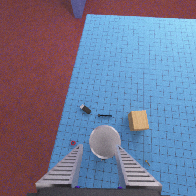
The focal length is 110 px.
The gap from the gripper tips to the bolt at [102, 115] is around 21.1 centimetres.
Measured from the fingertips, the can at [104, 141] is 7.7 centimetres away.
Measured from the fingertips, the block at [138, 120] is 19.2 centimetres away.
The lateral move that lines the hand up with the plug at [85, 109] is 4.5 centimetres left.
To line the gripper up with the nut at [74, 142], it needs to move 7.4 centimetres left.
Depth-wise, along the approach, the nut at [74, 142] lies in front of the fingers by 15.9 centimetres.
